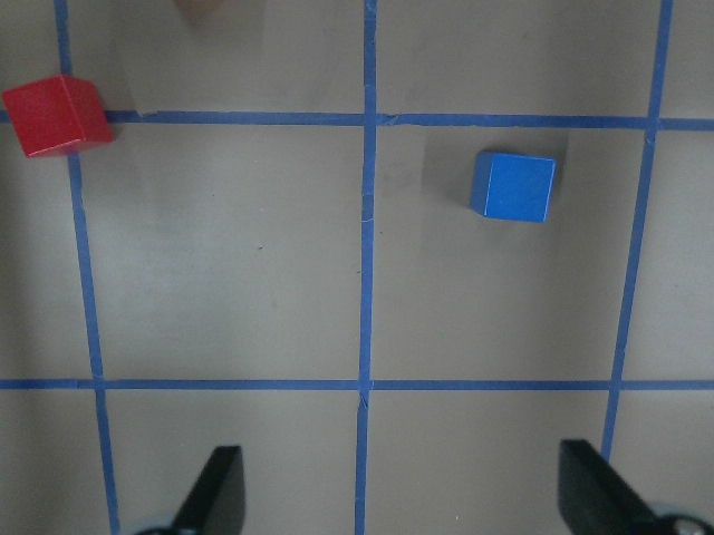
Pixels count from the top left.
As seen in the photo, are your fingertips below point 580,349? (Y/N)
Y.

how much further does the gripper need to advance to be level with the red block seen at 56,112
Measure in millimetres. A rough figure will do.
About 234 millimetres.

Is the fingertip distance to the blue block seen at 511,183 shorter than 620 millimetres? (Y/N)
Y.

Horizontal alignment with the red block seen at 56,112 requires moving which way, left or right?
Left.

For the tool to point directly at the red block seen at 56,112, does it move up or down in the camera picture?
Up.

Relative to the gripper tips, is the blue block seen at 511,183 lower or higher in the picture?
Higher.

